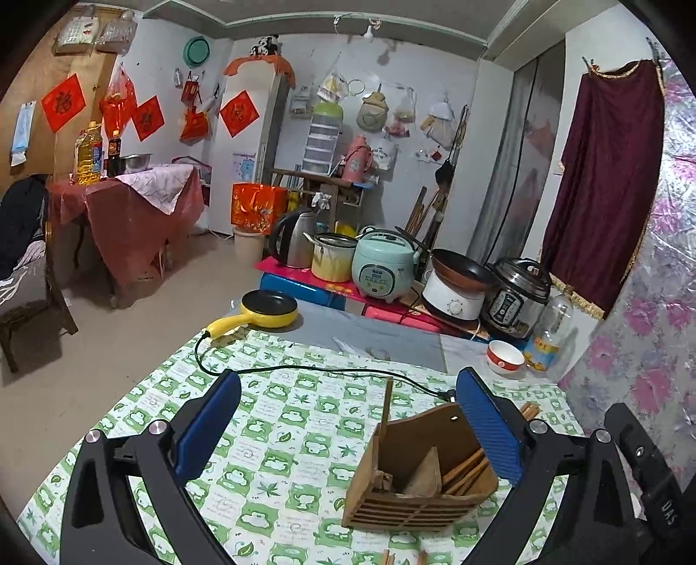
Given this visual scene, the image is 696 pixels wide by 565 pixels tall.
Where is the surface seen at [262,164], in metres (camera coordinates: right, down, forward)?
(-0.765, -1.160, 2.060)

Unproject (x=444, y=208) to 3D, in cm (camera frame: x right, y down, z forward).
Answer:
(80.2, -74.1, 208.9)

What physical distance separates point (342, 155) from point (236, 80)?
1.256 m

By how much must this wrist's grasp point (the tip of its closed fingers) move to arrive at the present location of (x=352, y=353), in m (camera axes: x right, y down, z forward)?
(0.007, 0.102, 0.497)

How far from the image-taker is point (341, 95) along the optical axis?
188.9 cm

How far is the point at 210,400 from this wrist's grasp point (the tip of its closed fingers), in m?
0.070

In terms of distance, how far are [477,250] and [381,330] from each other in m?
1.758

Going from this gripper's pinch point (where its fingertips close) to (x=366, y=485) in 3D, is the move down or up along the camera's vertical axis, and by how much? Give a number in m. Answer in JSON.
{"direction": "down", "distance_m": 0.142}

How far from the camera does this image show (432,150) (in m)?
1.990

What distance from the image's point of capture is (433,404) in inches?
19.59

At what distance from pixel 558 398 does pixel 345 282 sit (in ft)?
2.698

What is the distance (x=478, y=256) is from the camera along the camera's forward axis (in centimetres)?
212.6

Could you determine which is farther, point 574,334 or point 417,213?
point 417,213

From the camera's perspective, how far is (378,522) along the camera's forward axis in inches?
9.14

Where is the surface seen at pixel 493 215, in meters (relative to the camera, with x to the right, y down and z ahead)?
(1.210, -0.683, 1.959)

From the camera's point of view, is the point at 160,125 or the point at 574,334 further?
the point at 160,125

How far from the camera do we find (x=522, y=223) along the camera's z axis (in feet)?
6.278

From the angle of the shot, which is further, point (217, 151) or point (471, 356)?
point (217, 151)

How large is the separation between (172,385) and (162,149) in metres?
2.616

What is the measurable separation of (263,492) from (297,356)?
1.045 feet

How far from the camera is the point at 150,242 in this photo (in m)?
1.247

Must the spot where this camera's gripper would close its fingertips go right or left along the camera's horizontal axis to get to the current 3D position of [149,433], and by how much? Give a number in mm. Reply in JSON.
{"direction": "left", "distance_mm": 62}

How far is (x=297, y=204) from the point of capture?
208.4 cm

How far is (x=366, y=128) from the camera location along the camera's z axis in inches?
77.98

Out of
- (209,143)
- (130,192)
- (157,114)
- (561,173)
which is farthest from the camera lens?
(209,143)

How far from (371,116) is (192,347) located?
87.54 inches

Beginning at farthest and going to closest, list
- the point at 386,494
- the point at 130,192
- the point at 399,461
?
1. the point at 130,192
2. the point at 399,461
3. the point at 386,494
